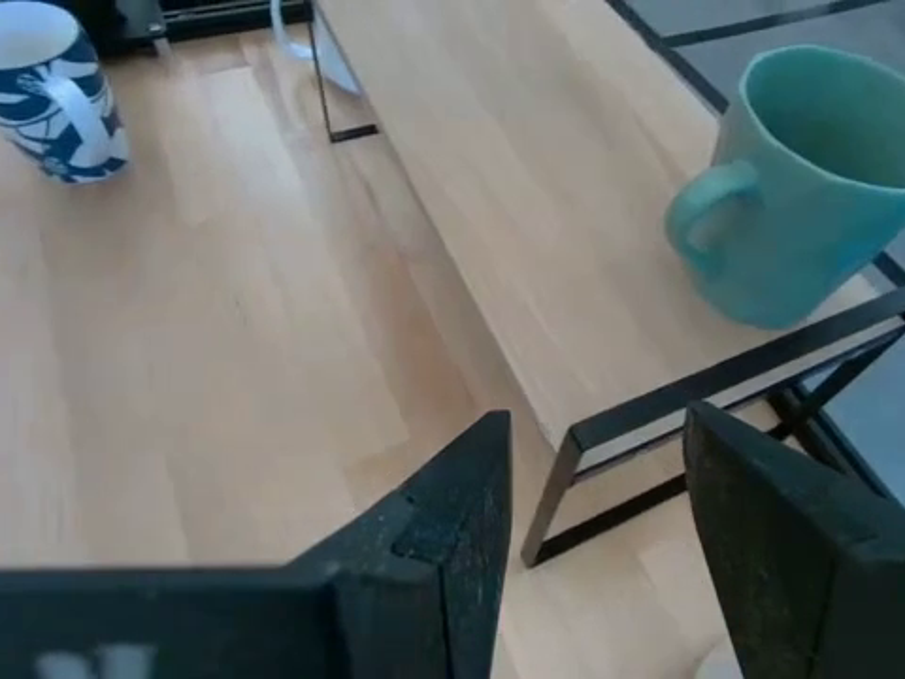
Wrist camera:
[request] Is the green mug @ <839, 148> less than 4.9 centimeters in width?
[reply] no
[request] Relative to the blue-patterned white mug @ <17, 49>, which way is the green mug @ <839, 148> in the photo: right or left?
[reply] right
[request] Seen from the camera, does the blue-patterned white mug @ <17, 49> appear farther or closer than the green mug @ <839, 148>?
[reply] farther
